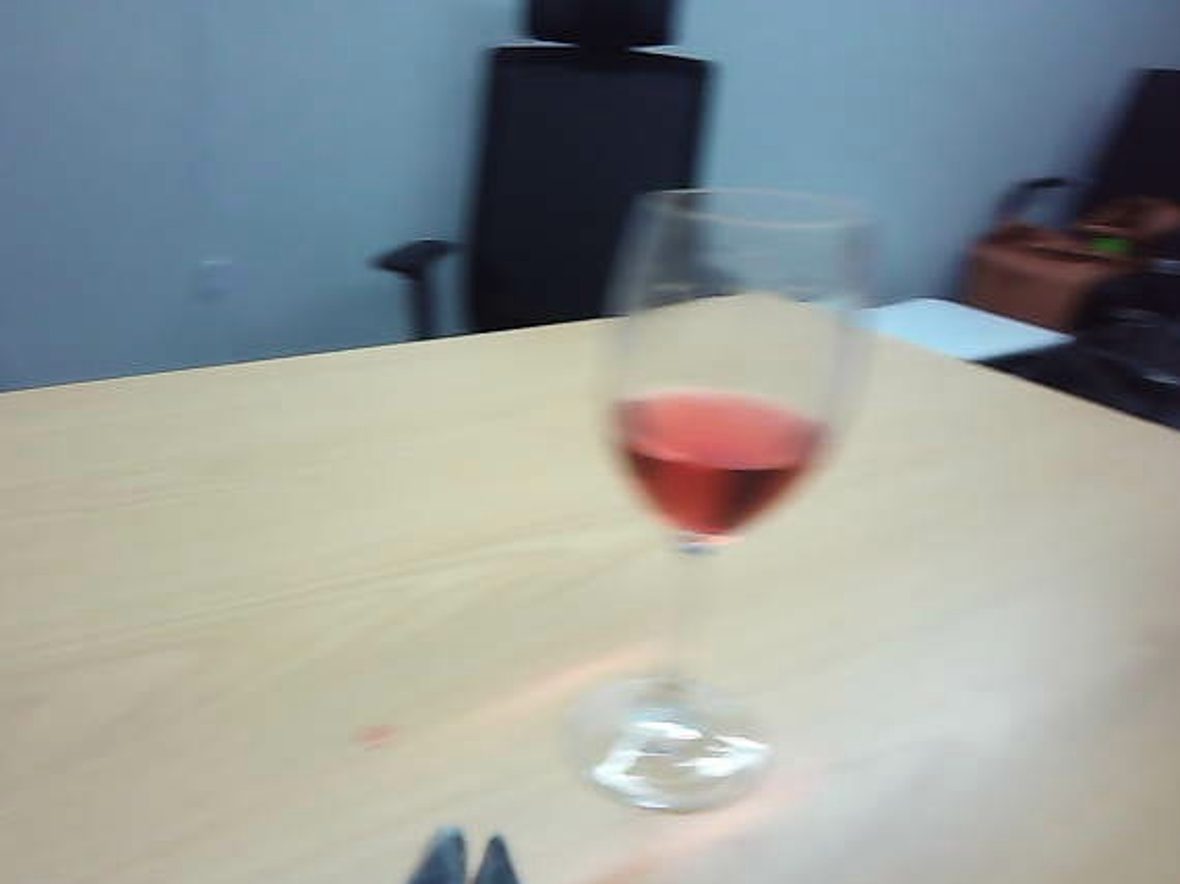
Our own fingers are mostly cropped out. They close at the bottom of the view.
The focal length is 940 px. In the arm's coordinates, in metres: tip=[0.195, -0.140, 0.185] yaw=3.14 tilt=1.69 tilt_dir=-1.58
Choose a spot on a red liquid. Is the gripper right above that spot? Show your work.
Red liquid: at (715, 456)
Going straight down, the gripper lands: below the image
Gap right in the image ≈ 0.052 m
Gap up in the image ≈ 0.178 m
Image right, in the arm's axes = (cos(yaw), sin(yaw)) = (cos(3.14), sin(3.14)) = (-1.000, 0.002)
Image up, in the arm's axes = (-sin(yaw), cos(yaw)) = (-0.002, -1.000)
Move = gap right × image right + gap up × image up = 0.052 × (-1.000, 0.002) + 0.178 × (-0.002, -1.000) = (-0.052, -0.178) m
New position = tip + move = (0.195, -0.140) + (-0.052, -0.178) = (0.143, -0.318) m
Length of the move = √((-0.052)² + (-0.178)²) = 0.185 m
Lined up (within 0.02 m)? 0.185 ≥ 0.02, so no
